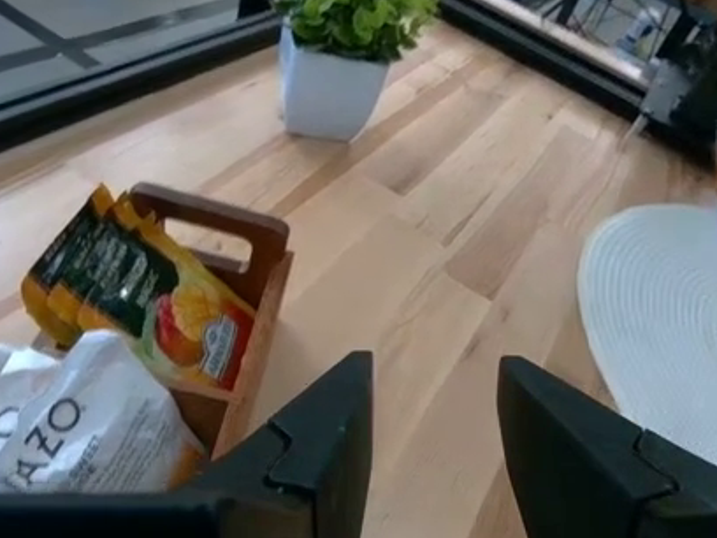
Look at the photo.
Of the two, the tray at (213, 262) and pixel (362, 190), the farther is pixel (362, 190).
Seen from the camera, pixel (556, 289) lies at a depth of 37.5 centimetres.
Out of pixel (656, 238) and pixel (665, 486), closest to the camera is pixel (665, 486).
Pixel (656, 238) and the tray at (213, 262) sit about 35.9 centimetres from each other.
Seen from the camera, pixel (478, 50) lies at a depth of 63.4 centimetres.
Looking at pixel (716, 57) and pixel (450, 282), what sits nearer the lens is pixel (450, 282).
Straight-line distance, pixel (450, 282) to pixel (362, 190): 9.3 centimetres.
